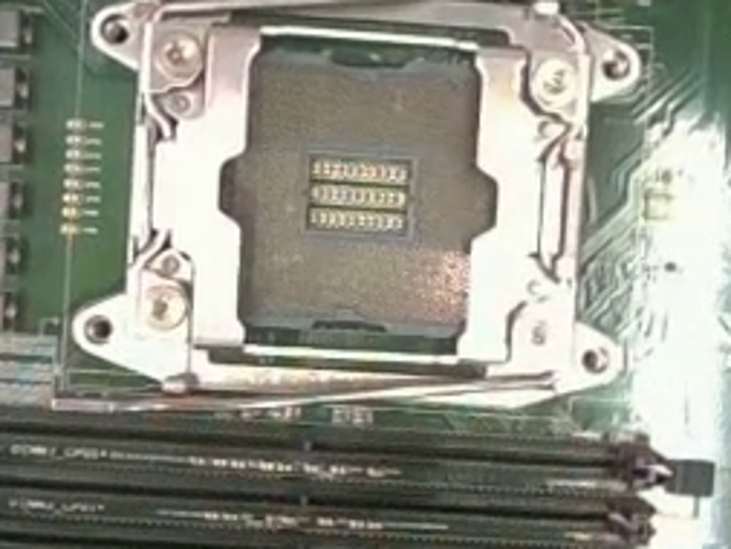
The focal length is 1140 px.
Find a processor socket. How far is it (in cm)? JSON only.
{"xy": [359, 180], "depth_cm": 21.2}
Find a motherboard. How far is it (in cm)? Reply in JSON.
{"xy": [212, 180], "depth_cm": 20.6}
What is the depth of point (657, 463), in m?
0.210
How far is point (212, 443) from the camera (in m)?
0.214
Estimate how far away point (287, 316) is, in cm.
21.2
